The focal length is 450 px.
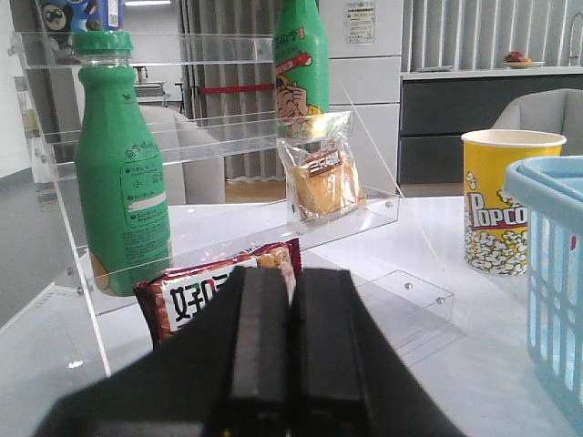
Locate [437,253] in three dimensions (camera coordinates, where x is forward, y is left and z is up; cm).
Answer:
(66.0, -21.4, -8.1)

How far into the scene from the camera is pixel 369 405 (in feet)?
0.224

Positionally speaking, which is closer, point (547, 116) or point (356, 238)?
point (356, 238)

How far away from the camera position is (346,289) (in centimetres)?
10.4

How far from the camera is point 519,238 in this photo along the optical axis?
1.842ft

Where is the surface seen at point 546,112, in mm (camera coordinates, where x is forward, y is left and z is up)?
(1633, -919, 311)

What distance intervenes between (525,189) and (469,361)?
18.0 cm

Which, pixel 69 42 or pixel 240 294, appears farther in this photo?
pixel 69 42

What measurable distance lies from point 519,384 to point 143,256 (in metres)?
0.337

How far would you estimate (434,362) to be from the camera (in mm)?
421

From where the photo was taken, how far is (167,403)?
6.3 cm

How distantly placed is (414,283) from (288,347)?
20.34 inches

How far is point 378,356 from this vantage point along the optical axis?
0.266 ft

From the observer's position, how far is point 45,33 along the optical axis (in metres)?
0.420

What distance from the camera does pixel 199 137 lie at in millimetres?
436

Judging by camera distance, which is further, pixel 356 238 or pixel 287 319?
pixel 356 238

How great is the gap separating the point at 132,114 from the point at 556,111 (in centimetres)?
169.4
